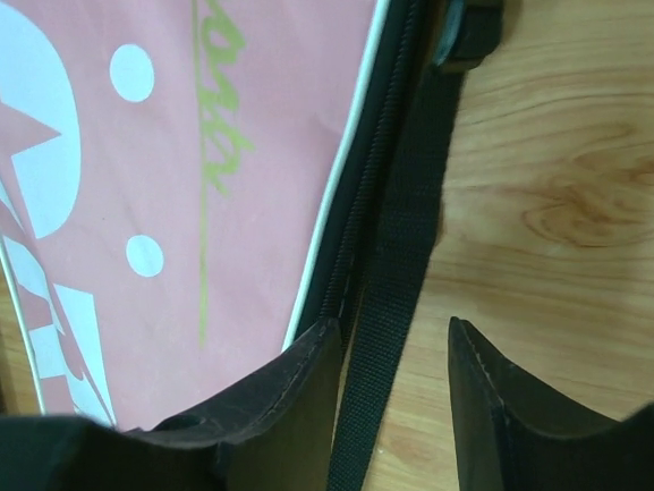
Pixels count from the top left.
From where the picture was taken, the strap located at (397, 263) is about 16 centimetres away.
